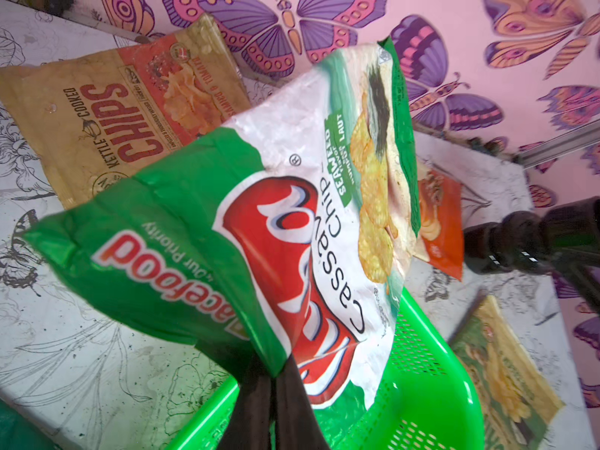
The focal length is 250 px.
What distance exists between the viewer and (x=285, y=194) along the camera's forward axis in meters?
0.096

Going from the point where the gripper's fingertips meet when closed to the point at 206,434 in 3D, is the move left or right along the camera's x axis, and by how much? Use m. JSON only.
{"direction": "left", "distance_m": 0.068}

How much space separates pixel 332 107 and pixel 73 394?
1.129 ft

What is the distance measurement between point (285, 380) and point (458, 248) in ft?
1.657

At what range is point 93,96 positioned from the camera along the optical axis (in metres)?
0.285

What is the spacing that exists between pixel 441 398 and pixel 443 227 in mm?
260

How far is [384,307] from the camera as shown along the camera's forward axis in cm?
16.9

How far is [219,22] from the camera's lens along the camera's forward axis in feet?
1.162

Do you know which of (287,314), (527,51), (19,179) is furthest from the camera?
(527,51)

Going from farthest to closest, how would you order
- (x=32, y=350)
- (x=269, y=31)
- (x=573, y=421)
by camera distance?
1. (x=573, y=421)
2. (x=269, y=31)
3. (x=32, y=350)

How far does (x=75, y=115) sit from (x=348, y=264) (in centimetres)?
34.6

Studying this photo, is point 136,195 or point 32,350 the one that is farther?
point 32,350

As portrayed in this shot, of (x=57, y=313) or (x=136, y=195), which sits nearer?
(x=136, y=195)

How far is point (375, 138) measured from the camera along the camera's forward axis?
0.178 metres

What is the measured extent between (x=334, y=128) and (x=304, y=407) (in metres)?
0.113

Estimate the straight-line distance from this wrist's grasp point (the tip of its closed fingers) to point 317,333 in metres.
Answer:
0.024

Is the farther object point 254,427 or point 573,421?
point 573,421

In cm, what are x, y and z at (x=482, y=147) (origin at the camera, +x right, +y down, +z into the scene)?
(42.9, -17.3, 64.8)

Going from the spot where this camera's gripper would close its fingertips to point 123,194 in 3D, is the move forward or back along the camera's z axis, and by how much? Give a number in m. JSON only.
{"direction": "back", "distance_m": 0.027}

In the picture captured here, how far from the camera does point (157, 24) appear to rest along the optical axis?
0.348 metres

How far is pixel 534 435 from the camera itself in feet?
1.552

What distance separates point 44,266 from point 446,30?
0.598 metres

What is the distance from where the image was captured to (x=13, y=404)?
8.42 inches

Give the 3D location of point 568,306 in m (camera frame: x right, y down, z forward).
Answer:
(0.608, 0.175, 0.648)

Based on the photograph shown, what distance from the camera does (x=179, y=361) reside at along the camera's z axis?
0.282 m

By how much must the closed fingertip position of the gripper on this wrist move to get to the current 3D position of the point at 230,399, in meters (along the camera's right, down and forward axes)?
(-0.050, 0.091, 0.117)

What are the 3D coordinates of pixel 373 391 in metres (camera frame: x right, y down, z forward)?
(0.041, 0.089, 0.152)
